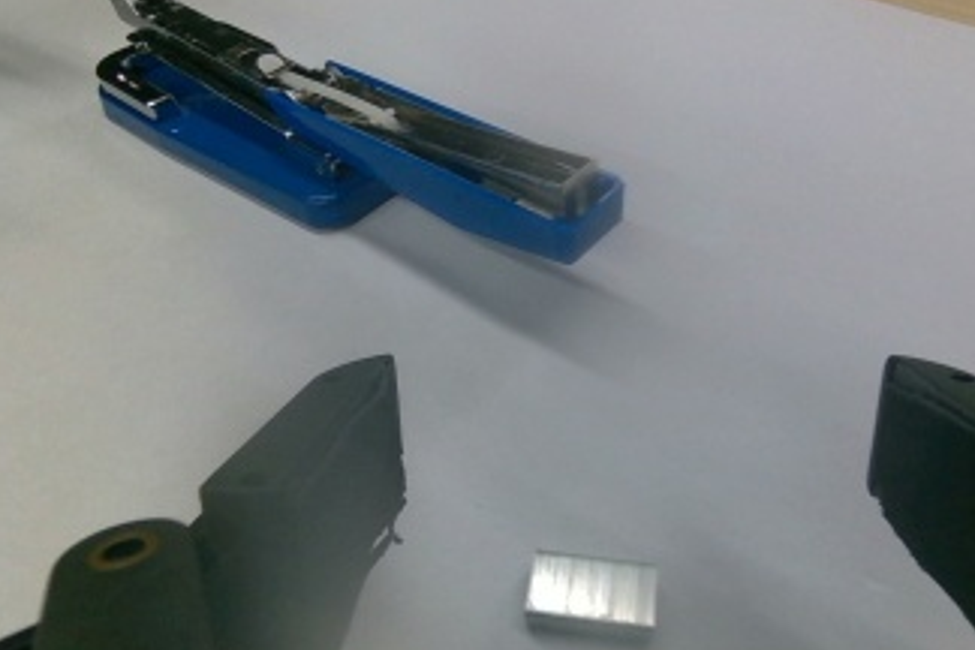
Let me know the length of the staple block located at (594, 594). ~2.4cm.
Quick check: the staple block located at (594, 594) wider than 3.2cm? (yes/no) No.
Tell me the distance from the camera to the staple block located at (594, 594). ~12.3cm.
